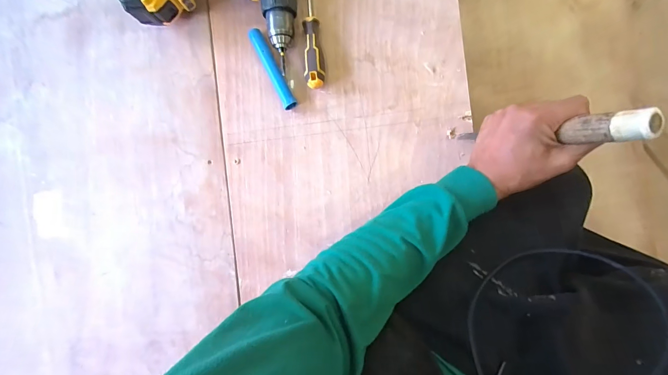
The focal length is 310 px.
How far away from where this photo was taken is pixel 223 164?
1.663ft

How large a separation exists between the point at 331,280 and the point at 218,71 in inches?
15.44

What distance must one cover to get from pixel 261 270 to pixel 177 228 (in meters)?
0.157

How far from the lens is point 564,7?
2.943 feet

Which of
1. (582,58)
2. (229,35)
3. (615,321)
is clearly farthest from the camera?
(582,58)

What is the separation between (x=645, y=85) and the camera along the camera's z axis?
1025 mm

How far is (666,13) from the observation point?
3.082ft

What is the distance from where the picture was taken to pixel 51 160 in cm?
52.2

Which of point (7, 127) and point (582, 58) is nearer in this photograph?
point (7, 127)

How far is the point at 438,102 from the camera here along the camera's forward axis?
0.476 m

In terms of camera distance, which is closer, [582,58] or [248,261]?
[248,261]

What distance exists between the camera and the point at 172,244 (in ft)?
1.668

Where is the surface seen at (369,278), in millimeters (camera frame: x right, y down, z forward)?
(36, 91, 310)

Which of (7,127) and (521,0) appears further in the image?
(521,0)

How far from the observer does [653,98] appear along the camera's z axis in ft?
3.331

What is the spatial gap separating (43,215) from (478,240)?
0.688 m

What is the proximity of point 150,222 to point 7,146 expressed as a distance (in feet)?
0.921

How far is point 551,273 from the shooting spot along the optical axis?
1.233ft

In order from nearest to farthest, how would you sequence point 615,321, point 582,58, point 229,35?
point 615,321, point 229,35, point 582,58

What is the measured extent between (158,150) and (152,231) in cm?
13.5

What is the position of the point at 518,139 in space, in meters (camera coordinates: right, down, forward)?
(0.192, -0.050, 0.323)

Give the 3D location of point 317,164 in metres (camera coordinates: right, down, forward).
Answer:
(-0.027, -0.036, 0.493)

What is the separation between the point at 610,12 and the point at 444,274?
1.044m
